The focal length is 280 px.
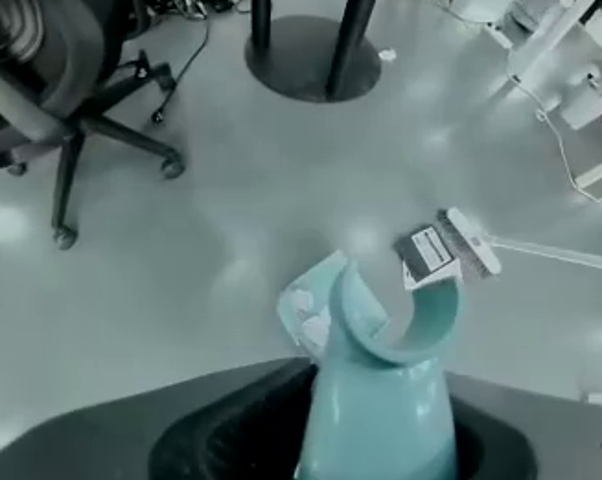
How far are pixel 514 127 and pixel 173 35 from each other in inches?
68.85

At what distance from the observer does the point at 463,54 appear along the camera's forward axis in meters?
1.236

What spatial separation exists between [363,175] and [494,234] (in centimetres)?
56.4

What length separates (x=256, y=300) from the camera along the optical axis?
0.802 metres

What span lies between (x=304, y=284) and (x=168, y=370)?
0.462 meters

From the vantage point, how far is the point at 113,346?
732 millimetres

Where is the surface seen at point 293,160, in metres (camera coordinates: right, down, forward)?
(-0.028, -0.274, 0.940)

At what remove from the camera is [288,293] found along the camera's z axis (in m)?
0.722

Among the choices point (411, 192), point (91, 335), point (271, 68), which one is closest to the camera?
point (91, 335)

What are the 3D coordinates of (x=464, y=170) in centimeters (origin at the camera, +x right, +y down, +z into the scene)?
(66.5, -28.3, 99.1)

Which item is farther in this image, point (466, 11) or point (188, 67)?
point (466, 11)

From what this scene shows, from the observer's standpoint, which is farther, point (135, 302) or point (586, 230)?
point (586, 230)

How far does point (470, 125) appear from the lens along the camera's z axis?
3.501ft

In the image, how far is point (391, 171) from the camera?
95.7 centimetres

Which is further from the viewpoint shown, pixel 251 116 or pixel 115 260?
pixel 251 116

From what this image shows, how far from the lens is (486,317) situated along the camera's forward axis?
2.722 ft

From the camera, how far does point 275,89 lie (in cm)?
102.2

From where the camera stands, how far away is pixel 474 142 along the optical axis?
3.411 ft

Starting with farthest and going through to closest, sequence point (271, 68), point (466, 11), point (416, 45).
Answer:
point (466, 11) → point (416, 45) → point (271, 68)

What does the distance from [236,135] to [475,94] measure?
3.903 feet

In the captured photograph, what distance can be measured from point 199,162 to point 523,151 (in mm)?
1444

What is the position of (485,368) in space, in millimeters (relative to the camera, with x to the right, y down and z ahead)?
(609, 451, 780)

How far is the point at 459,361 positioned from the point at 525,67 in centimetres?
170.8
